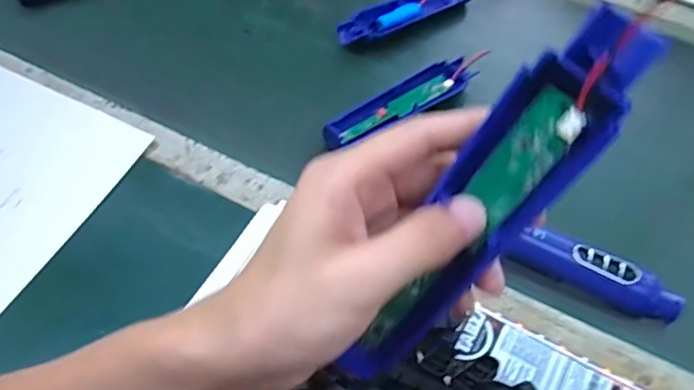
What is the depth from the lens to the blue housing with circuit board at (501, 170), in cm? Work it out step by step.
Opposite edges: (629, 19), (363, 379)
Real size across the line of sight ≈ 18.2 cm
Size in the image = √((629 - 363)² + (379 - 19)²) = 448 px
Focal length ≈ 580 px
Depth = focal length · real size / size in the image = 580 · 18.2 / 448 = 23.6 cm
